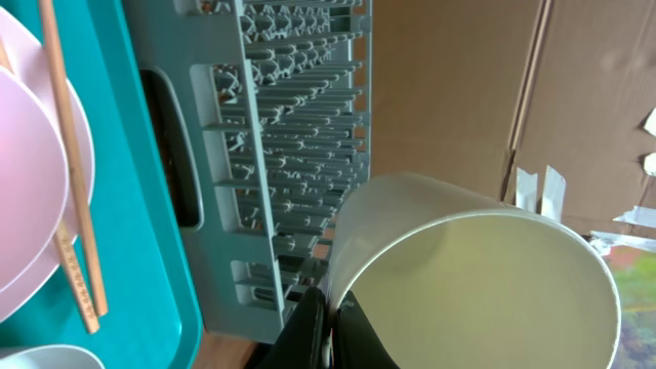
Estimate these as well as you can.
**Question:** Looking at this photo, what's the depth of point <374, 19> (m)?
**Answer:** 0.848

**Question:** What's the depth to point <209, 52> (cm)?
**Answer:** 24.9

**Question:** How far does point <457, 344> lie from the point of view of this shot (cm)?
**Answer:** 11.6

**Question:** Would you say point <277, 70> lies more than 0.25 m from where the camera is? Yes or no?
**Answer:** yes

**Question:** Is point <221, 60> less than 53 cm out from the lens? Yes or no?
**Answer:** yes

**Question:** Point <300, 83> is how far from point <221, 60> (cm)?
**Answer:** 23.0

